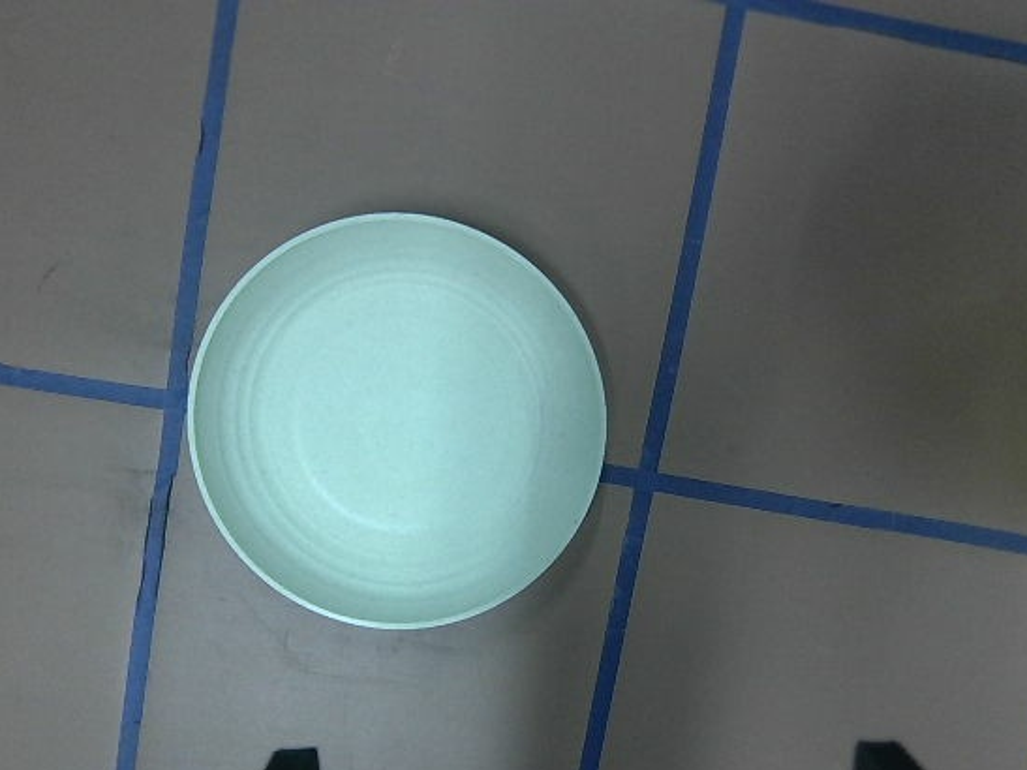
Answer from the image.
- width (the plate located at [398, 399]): 201 mm
